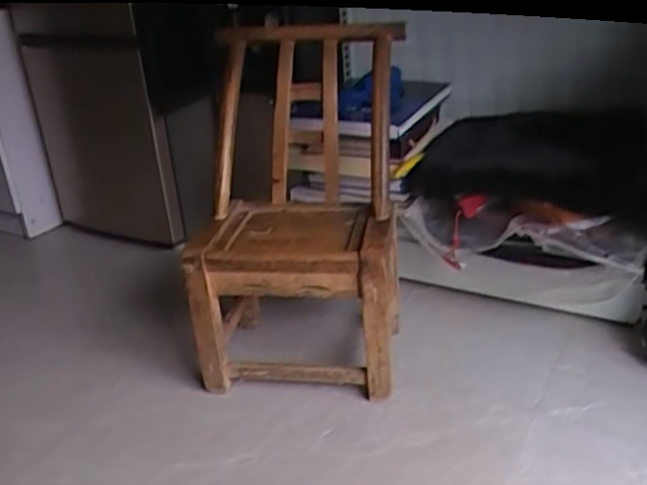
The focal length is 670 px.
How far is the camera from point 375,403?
1283 mm

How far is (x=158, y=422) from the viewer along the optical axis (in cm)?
134.7

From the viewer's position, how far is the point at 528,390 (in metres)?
1.264

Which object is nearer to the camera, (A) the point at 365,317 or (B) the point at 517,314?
(A) the point at 365,317

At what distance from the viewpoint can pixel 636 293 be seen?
53.15 inches

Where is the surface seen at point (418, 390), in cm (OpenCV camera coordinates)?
(18.6, 28.9, 131.0)

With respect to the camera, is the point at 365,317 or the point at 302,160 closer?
the point at 365,317

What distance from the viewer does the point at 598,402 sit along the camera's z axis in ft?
4.042

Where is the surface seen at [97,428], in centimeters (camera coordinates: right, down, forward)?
(-45.8, 37.6, 135.6)

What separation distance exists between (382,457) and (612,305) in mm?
569

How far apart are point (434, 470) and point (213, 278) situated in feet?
1.677

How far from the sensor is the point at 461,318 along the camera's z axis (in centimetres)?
147.7

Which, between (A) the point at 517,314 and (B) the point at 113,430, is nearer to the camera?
(B) the point at 113,430

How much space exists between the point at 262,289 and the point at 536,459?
56.3cm

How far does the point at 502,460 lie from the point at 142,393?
754mm

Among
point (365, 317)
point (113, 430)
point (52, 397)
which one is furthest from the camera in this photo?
point (52, 397)

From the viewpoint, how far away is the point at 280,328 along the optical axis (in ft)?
4.973

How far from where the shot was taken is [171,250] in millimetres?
1911

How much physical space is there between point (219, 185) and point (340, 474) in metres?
0.562

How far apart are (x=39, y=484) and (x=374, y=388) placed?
0.624 metres

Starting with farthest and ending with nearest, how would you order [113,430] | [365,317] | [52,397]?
[52,397] > [113,430] > [365,317]

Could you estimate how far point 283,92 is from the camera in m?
1.175

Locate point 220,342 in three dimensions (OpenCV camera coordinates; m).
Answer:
(-0.204, 0.198, 1.327)
